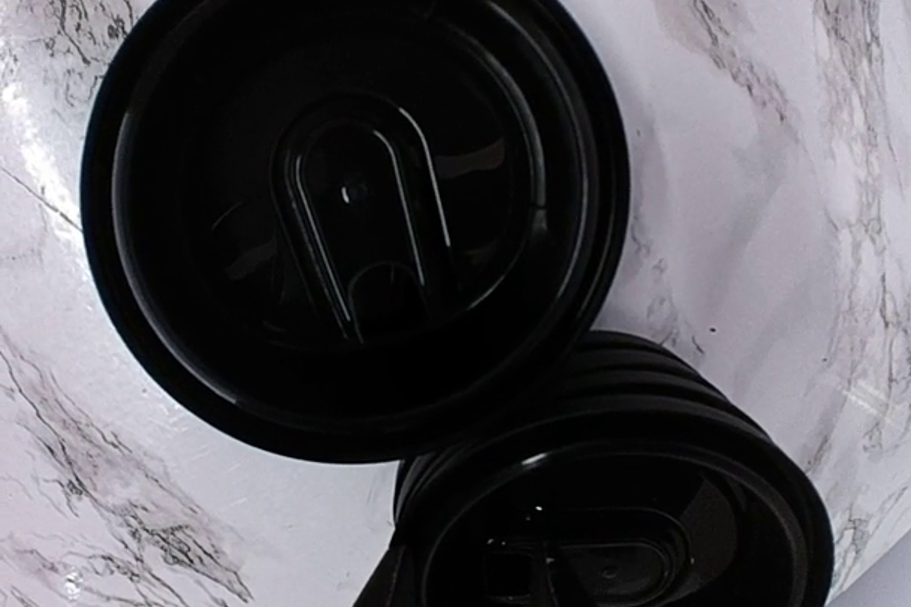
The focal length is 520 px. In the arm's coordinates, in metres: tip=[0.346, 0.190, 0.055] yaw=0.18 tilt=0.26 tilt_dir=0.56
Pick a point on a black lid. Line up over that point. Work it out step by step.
Black lid: at (356, 159)
Spot straight below the gripper: (469, 559)
Gap right in the picture: about -0.014 m
Gap up in the picture: about 0.075 m
Picture right, in the arm's axes = (cos(yaw), sin(yaw)) = (cos(0.18), sin(0.18)) = (0.984, 0.179)
Picture up, in the arm's axes = (-sin(yaw), cos(yaw)) = (-0.179, 0.984)
Move = gap right * picture right + gap up * picture up = -0.014 * (0.984, 0.179) + 0.075 * (-0.179, 0.984) = (-0.027, 0.071) m
Target = tip + move = (0.346, 0.190) + (-0.027, 0.071) = (0.319, 0.261) m
Length of the move = sqrt((-0.027)^2 + 0.071^2) = 0.076 m
Lined up already (within 0.02 m)? 0.076 >= 0.02, so no
